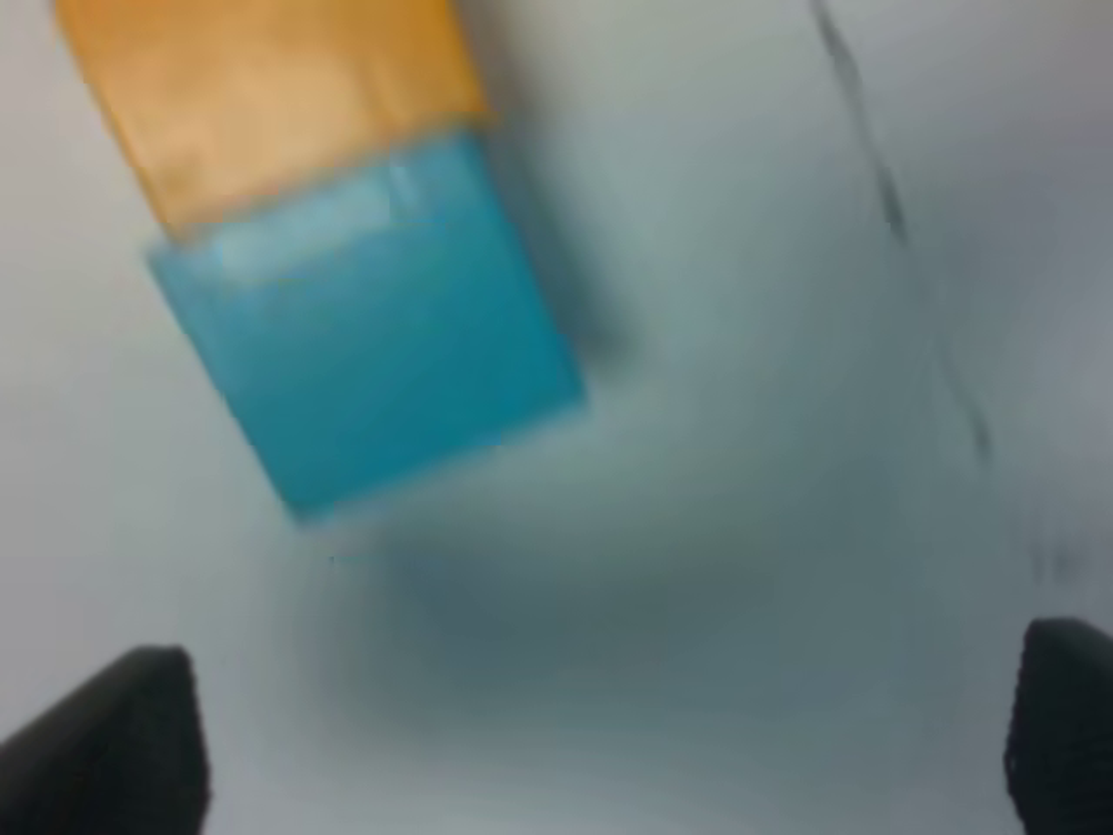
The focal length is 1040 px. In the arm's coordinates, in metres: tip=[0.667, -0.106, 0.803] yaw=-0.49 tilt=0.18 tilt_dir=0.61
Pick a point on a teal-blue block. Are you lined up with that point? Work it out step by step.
Teal-blue block: at (369, 326)
Where the gripper would land: (552, 536)
Offset right in the picture ~ -0.026 m
Offset up in the picture ~ 0.040 m
Picture right, in the arm's axes = (cos(yaw), sin(yaw)) = (cos(-0.49), sin(-0.49)) = (0.882, -0.471)
Picture up, in the arm's axes = (-sin(yaw), cos(yaw)) = (0.471, 0.882)
Move = offset right * picture right + offset up * picture up = -0.026 * (0.882, -0.471) + 0.040 * (0.471, 0.882) = (-0.004, 0.048) m
Goal = tip + move = (0.667, -0.106) + (-0.004, 0.048) = (0.663, -0.058) m
Distance to move = sqrt((-0.004)**2 + 0.048**2) = 0.048 m
Lined up (within 0.02 m)? 0.048 >= 0.02, so no
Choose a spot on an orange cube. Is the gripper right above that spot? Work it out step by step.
Orange cube: at (237, 103)
Where the gripper would land: (552, 536)
Offset right in the picture ~ -0.039 m
Offset up in the picture ~ 0.065 m
Picture right, in the arm's axes = (cos(yaw), sin(yaw)) = (cos(-0.49), sin(-0.49)) = (0.882, -0.471)
Picture up, in the arm's axes = (-sin(yaw), cos(yaw)) = (0.471, 0.882)
Move = offset right * picture right + offset up * picture up = -0.039 * (0.882, -0.471) + 0.065 * (0.471, 0.882) = (-0.004, 0.076) m
Goal = tip + move = (0.667, -0.106) + (-0.004, 0.076) = (0.663, -0.030) m
Distance to move = sqrt((-0.004)**2 + 0.076**2) = 0.076 m
Lined up (within 0.02 m)? 0.076 >= 0.02, so no
